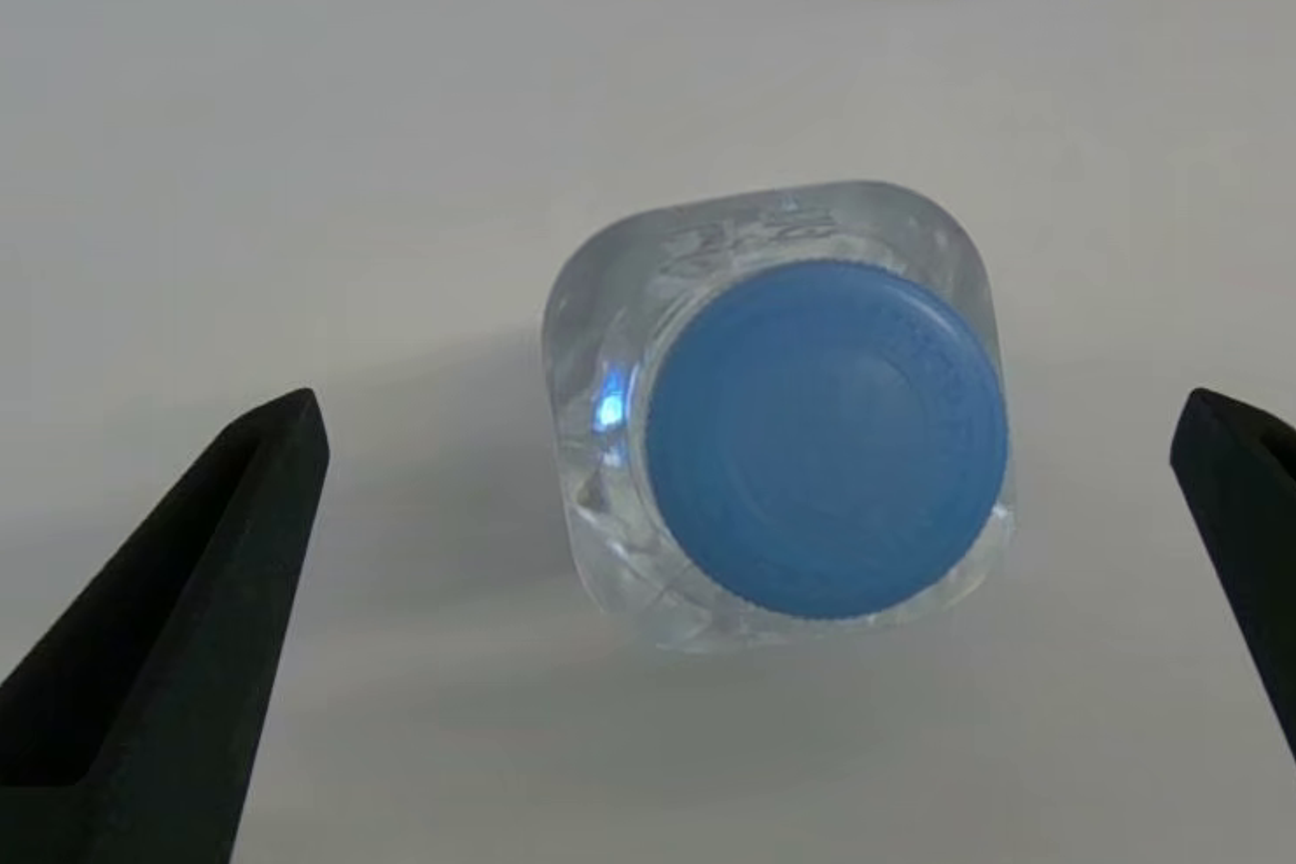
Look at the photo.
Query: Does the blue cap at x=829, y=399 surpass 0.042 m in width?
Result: no
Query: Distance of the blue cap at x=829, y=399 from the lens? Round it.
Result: approximately 0.10 m
